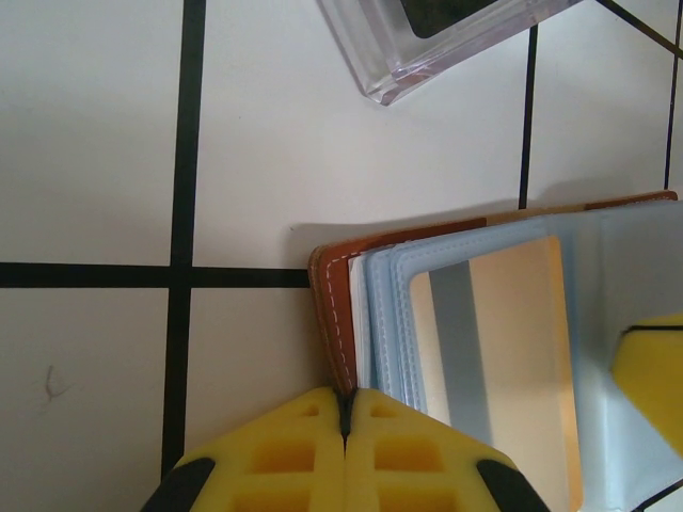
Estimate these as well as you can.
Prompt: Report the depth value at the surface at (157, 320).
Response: 0.076 m

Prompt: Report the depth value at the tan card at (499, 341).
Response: 0.107 m

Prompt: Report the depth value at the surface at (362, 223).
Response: 0.099 m

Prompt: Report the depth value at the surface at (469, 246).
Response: 0.100 m

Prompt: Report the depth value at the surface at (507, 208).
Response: 0.126 m

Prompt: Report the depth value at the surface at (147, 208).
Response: 0.074 m

